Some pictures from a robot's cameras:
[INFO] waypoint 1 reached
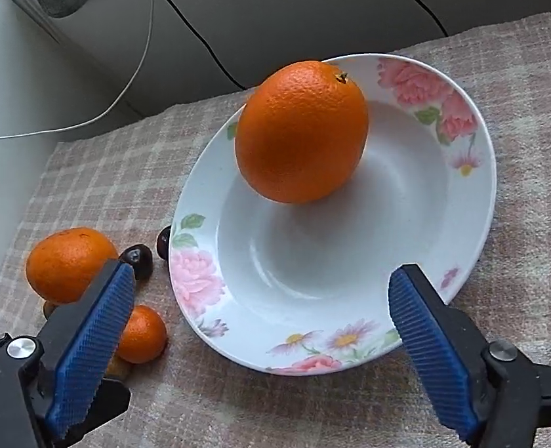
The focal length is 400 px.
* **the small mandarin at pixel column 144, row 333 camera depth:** 225 millimetres
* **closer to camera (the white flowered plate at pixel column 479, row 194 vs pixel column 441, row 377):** Pixel column 441, row 377
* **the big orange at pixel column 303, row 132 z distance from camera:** 174 millimetres
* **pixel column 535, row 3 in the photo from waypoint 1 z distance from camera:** 282 millimetres
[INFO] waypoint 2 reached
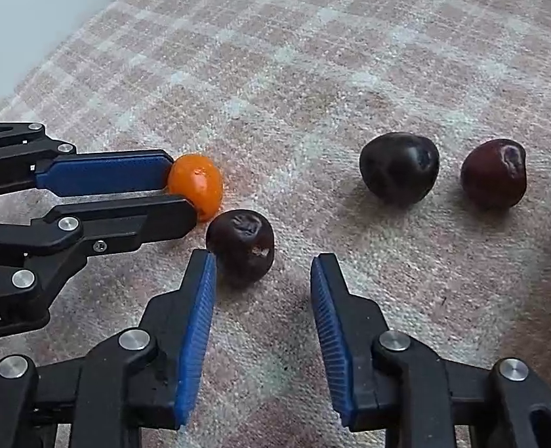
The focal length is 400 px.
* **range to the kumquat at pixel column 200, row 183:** 153 millimetres
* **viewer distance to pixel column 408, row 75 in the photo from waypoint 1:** 196 millimetres
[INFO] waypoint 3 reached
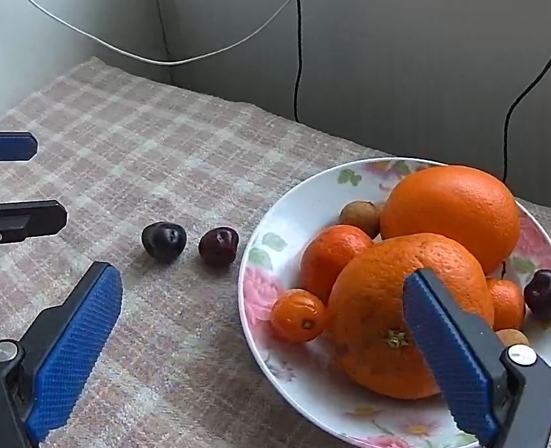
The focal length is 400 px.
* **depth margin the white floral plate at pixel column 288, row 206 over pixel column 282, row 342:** 49 millimetres
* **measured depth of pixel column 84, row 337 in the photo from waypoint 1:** 80 millimetres
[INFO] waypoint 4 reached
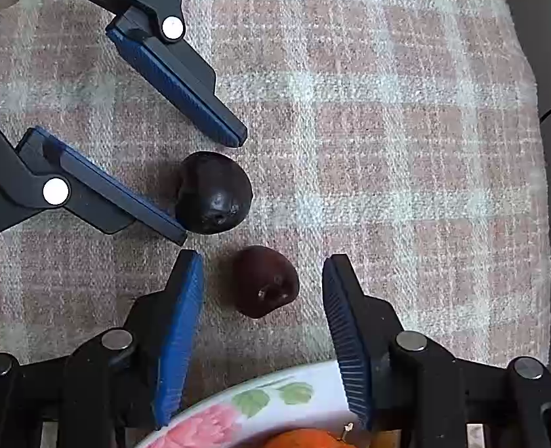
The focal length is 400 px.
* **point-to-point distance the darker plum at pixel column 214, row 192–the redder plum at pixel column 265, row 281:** 32 millimetres
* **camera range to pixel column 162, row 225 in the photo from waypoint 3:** 237 millimetres
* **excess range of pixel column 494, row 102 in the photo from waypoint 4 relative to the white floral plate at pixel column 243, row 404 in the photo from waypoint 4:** 49 millimetres
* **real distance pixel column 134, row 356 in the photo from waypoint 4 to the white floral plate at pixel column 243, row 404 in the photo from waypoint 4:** 51 millimetres
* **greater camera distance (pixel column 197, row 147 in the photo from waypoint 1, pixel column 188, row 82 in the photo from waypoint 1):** Pixel column 188, row 82 in the photo from waypoint 1
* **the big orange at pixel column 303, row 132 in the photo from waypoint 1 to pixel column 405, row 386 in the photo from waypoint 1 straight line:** 121 millimetres
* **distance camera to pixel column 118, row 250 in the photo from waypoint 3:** 251 millimetres
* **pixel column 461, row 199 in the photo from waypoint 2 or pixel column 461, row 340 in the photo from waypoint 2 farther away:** Pixel column 461, row 199 in the photo from waypoint 2
